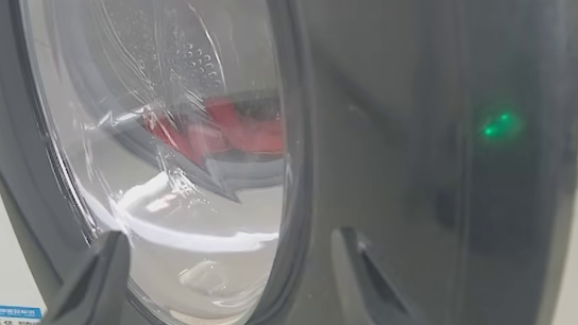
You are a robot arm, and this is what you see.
Prompt: How far is pixel x=307, y=211 to pixel x=380, y=151 (millimeters)?
Response: 29 millimetres

Prompt: Estimate the distance from the camera to pixel x=380, y=151. [millimeters]
Response: 114 millimetres

Prompt: Tell me how far into the scene pixel x=423, y=259 sits, measured from the camera. [millimeters]
Response: 115 millimetres

Prompt: Which is closest to the camera between pixel x=307, y=211 and pixel x=406, y=208?
Response: pixel x=406, y=208

Prompt: Nearer to camera: pixel x=394, y=217, or pixel x=2, y=315?
Response: pixel x=394, y=217

Prompt: What's the depth to pixel x=345, y=152 (millimeters)?
Response: 119 millimetres

Prompt: Find the real distance, not the image one, between pixel x=2, y=315 and pixel x=394, y=217. [millimeters]
Response: 546 millimetres

